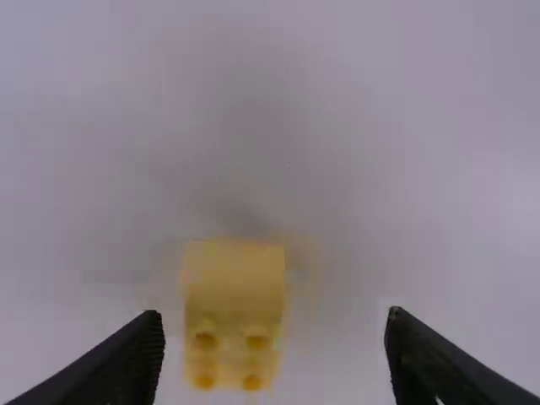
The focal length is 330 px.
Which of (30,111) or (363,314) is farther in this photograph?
(363,314)

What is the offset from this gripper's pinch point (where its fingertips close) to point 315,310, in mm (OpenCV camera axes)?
(16, 4, 29)

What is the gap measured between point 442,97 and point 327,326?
3.49 inches

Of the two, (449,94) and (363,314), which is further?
(363,314)

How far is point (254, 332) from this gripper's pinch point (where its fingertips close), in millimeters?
8

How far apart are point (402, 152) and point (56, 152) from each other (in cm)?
10.8

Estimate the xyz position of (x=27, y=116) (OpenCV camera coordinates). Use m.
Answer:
(-0.072, -0.027, 0.097)

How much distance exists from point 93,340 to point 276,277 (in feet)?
0.258

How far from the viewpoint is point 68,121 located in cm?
9.8

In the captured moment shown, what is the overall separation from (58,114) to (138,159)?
0.085 ft

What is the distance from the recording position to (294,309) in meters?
0.123

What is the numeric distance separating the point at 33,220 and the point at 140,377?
6.5 centimetres

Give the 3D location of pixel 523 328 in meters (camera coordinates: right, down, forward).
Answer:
(0.100, 0.049, 0.130)

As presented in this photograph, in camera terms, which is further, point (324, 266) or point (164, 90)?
point (324, 266)

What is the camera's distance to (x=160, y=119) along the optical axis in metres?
0.099

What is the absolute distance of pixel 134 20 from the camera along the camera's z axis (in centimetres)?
9.0

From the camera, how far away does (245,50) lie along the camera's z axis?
9.4 centimetres

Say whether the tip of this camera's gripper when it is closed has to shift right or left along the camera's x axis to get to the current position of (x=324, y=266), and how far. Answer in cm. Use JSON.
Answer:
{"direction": "right", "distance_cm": 1.8}

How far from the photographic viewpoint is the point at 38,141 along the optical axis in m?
0.100

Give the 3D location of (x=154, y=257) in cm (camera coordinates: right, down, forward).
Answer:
(-4.0, 1.8, 11.4)

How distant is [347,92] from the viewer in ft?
0.322

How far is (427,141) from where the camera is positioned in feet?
0.341

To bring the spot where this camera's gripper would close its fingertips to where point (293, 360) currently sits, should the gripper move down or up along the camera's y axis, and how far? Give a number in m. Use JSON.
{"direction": "down", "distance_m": 0.027}

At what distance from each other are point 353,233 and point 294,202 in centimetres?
2.4

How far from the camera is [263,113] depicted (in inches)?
3.92
